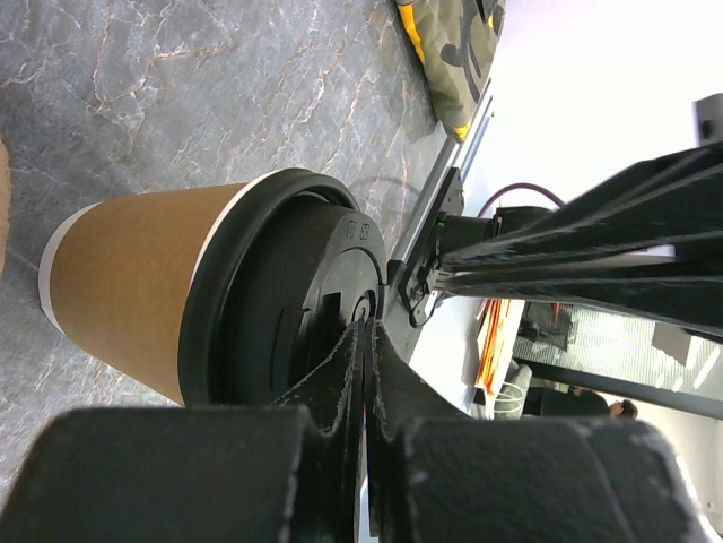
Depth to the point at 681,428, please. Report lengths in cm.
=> 336.6
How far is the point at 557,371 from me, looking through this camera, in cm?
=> 409.5
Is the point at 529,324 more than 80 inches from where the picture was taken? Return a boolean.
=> true
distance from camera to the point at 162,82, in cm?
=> 18.9
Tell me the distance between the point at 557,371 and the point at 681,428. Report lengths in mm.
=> 1016
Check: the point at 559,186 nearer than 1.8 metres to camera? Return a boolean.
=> true
